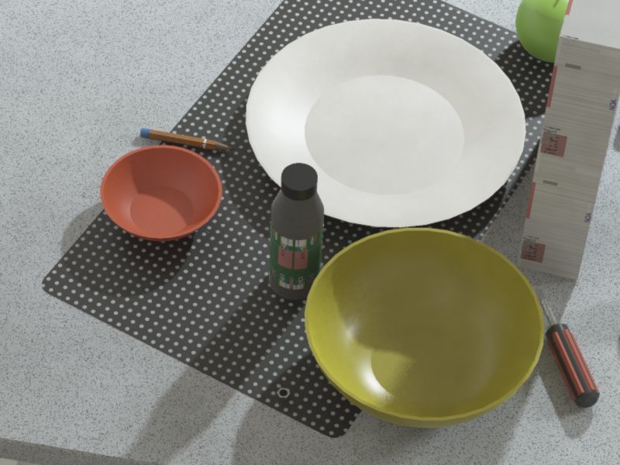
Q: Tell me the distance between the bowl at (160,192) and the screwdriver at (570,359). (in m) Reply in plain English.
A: It comes to 0.40 m.
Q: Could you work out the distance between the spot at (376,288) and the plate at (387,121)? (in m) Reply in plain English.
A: Estimated: 0.21 m.
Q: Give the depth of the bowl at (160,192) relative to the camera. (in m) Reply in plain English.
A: Depth: 1.86 m.
